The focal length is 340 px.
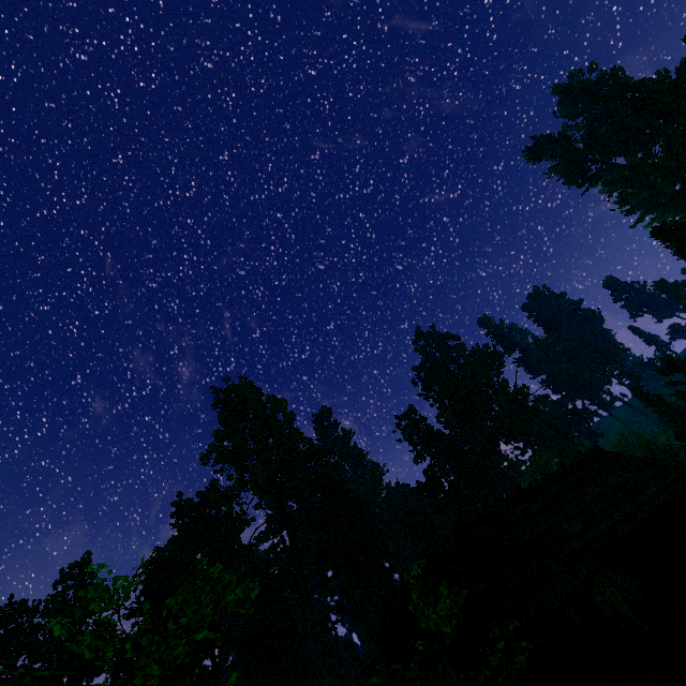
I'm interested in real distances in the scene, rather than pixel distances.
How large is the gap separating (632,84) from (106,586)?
333 feet

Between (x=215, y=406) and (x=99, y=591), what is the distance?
52293mm

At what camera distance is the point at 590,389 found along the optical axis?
79.6 m

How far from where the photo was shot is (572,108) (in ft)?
250

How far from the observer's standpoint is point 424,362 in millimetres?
71500

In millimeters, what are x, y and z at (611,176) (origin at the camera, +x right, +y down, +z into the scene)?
(54503, -33833, 69625)

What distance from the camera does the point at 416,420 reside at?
6625 cm

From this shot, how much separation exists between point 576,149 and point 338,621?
3932 inches

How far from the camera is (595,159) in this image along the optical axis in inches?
3046

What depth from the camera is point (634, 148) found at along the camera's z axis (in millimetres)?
69750

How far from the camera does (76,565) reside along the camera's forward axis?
45531mm

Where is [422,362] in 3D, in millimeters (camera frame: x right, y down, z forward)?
(16675, 4141, 71625)

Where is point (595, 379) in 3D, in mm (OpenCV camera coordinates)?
(57679, 8450, 78375)

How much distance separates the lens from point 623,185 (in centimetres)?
6956

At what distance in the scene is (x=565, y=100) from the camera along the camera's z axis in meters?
76.5
